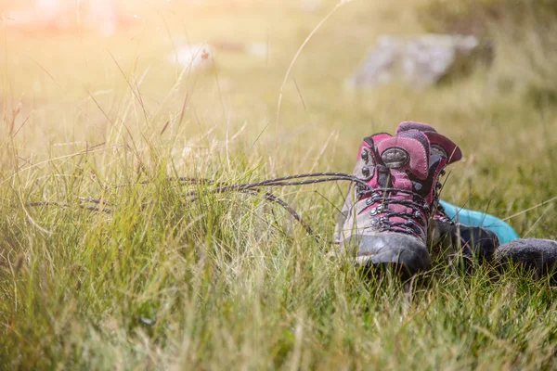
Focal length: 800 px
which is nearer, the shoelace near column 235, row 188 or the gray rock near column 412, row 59 shoelace
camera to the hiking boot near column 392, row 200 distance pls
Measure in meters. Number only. 0.98
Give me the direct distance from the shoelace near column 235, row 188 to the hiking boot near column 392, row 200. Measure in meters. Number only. 0.19
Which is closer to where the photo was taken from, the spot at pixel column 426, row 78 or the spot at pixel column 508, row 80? spot at pixel column 508, row 80
